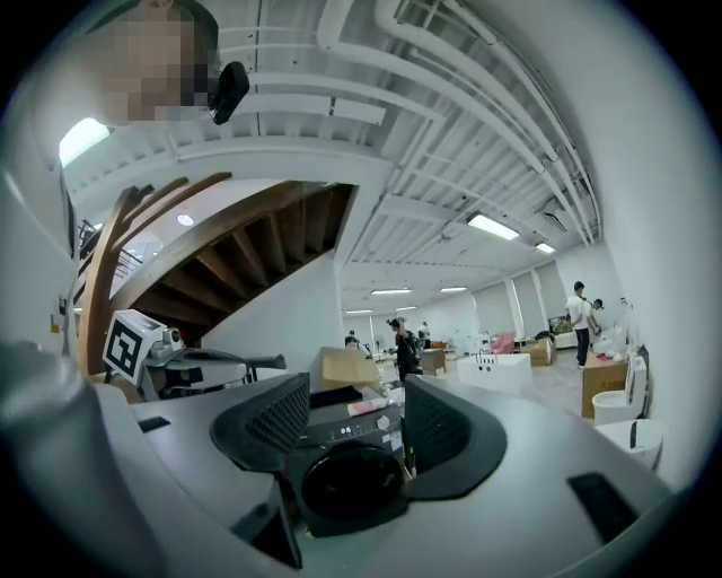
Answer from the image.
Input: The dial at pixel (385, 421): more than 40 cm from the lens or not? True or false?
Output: true
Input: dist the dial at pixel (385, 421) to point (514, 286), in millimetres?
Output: about 6081 mm
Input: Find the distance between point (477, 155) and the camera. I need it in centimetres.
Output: about 112.5 cm
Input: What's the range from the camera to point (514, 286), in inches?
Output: about 170.1 in
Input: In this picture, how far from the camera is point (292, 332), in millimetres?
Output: about 1994 mm
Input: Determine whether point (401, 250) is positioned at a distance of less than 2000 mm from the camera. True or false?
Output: false
